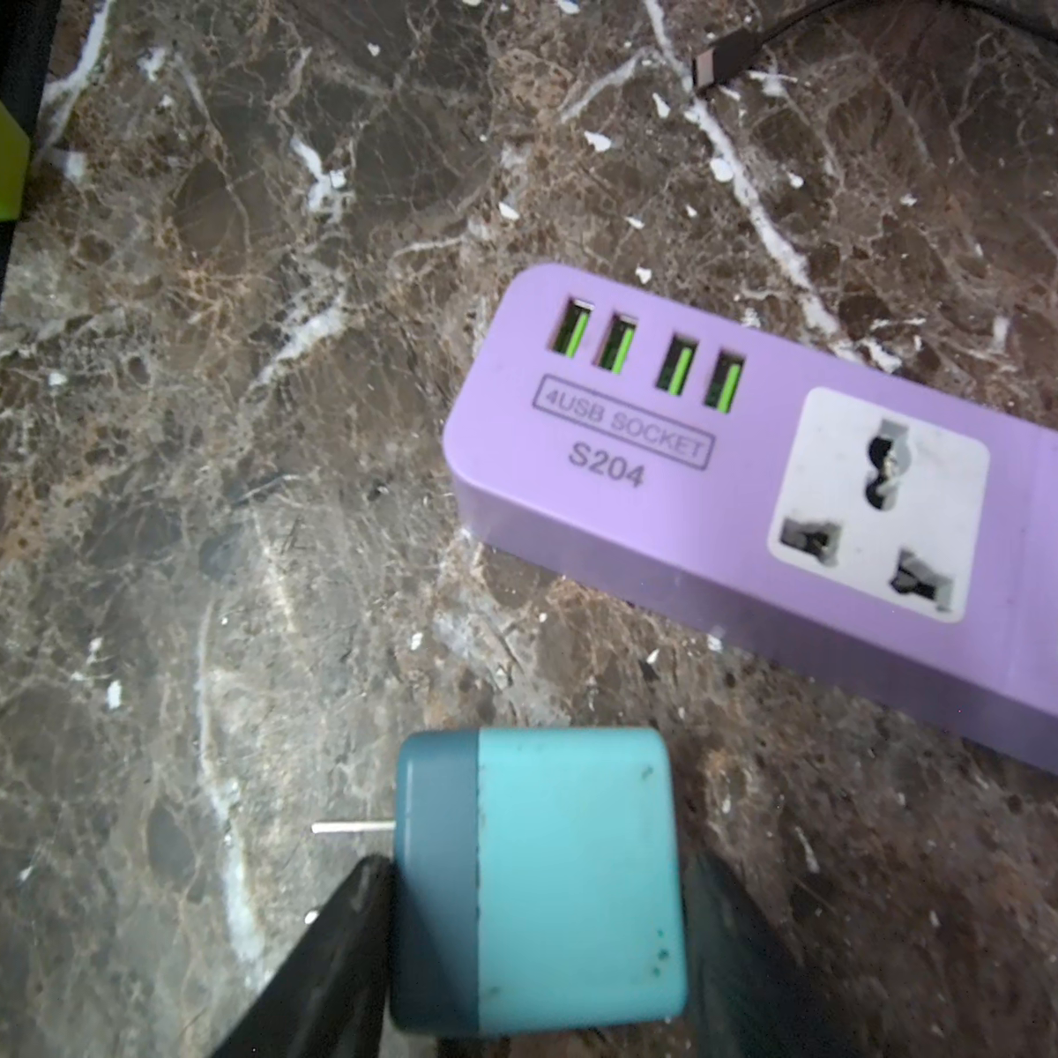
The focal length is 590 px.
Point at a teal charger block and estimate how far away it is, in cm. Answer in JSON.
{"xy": [537, 905], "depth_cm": 8.5}
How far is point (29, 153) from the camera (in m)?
0.17
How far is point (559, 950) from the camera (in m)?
0.08
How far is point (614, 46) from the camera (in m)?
0.18
